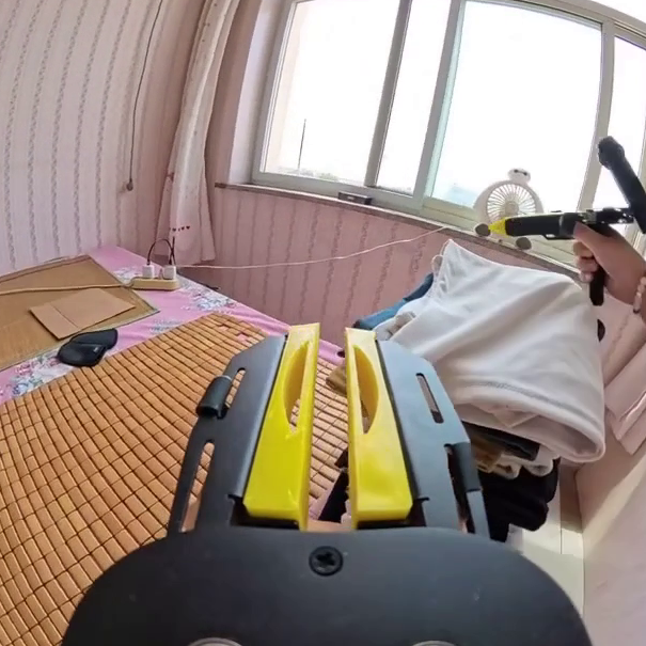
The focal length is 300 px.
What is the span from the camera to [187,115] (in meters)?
1.487

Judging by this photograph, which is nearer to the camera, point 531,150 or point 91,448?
point 91,448

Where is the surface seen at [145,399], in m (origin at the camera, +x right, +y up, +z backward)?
(-0.421, -0.180, -0.629)

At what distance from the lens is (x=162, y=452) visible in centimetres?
51.4

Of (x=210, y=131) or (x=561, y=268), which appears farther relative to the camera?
(x=210, y=131)

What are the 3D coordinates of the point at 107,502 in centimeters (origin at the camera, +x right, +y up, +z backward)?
(-37.8, -30.7, -38.6)

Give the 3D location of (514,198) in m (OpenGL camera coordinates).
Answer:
(0.792, 0.525, -1.035)

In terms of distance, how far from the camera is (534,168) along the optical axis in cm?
107.1

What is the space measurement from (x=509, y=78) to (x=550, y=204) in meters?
0.651

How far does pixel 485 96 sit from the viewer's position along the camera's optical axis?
106.8 centimetres

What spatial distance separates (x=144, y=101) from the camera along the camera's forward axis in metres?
1.371

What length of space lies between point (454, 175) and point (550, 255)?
1.979 ft

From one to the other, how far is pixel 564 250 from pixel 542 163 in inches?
16.40

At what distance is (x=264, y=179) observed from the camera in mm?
1824

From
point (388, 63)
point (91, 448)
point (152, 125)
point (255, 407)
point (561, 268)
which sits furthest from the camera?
point (152, 125)

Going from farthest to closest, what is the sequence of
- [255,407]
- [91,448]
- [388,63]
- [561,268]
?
[388,63]
[561,268]
[91,448]
[255,407]

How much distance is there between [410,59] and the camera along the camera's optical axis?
1.161m

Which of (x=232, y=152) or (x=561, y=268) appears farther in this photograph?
(x=232, y=152)

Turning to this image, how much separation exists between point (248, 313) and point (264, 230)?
0.840m

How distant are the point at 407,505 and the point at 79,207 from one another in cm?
208.7

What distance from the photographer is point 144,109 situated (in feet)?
4.581

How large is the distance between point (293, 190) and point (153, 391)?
1.453 meters

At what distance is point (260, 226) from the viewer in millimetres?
1748
